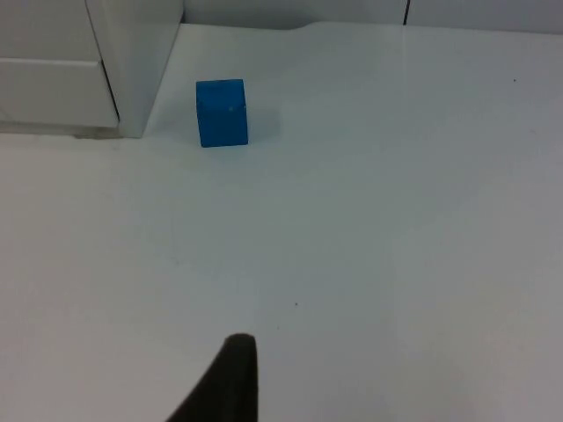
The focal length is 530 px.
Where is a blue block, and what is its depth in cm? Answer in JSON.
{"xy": [222, 113], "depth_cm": 52.8}
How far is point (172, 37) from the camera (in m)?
0.666
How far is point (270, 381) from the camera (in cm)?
39.6
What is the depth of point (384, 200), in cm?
51.8
